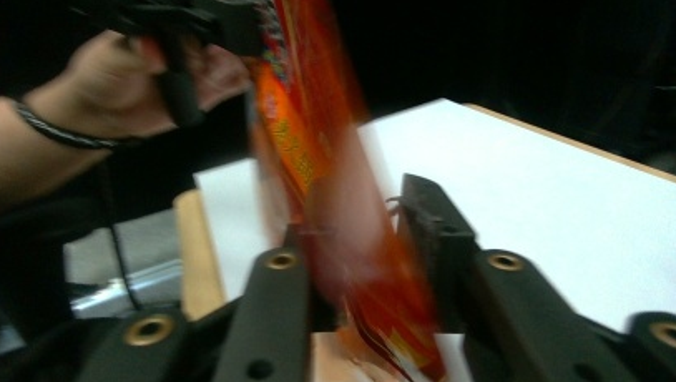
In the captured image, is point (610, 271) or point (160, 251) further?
point (160, 251)

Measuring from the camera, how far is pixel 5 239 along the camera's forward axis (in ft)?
1.282

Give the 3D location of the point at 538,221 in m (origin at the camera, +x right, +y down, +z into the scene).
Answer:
(0.215, 0.033, 0.385)

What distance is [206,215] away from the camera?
49.2 cm

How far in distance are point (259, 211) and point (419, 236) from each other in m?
0.413

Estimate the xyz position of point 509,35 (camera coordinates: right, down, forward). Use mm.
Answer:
(670, -608, 1403)

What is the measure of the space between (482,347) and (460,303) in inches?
0.43

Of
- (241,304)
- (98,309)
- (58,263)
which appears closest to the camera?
(241,304)

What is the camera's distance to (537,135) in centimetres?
54.8

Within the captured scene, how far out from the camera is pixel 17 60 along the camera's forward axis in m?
1.000

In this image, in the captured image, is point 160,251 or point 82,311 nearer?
point 82,311

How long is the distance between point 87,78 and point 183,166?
1195 millimetres

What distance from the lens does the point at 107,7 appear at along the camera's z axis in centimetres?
18.3

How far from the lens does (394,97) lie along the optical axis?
4.797 ft

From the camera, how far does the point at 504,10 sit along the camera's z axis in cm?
135.8

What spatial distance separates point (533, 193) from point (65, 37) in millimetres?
1257

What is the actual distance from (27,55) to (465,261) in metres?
1.354

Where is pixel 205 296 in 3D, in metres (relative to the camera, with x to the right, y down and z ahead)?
(-0.137, 0.109, 0.372)

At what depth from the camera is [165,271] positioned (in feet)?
4.485

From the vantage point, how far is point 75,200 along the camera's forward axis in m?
0.453

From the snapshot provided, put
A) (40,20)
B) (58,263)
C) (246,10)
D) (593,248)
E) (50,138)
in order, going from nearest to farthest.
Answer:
(246,10) < (50,138) < (593,248) < (58,263) < (40,20)

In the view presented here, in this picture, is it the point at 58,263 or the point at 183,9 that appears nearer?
the point at 183,9

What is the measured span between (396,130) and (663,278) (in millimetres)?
415
